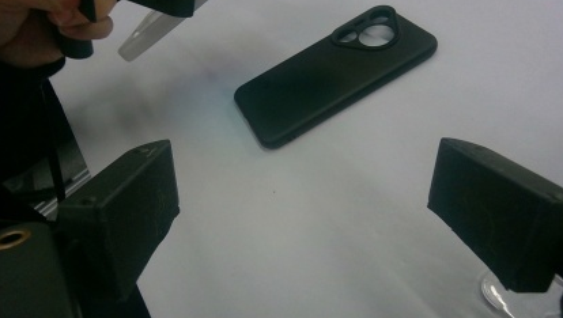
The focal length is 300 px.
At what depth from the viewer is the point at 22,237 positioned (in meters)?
0.062

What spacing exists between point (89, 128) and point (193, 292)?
226mm

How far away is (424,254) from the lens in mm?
164

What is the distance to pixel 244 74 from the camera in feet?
0.944

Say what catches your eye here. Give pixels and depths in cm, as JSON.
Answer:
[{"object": "black phone", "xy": [335, 78], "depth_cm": 23.7}]

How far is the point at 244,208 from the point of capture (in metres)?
0.211

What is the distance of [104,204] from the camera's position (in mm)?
63

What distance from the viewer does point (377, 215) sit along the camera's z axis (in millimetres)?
183

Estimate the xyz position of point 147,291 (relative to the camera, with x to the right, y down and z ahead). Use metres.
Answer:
(-0.091, 0.090, 0.199)

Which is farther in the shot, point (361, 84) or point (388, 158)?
point (361, 84)

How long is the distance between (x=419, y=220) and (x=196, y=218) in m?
0.151

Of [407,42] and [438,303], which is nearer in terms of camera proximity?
[438,303]

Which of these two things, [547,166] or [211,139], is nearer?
[547,166]

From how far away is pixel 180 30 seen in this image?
14.50 inches

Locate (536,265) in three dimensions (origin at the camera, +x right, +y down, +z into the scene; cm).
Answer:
(5.5, 2.3, 6.3)

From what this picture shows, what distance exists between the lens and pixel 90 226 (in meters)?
0.062

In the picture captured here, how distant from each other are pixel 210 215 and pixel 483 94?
0.699ft

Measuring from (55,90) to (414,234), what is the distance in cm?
43.7
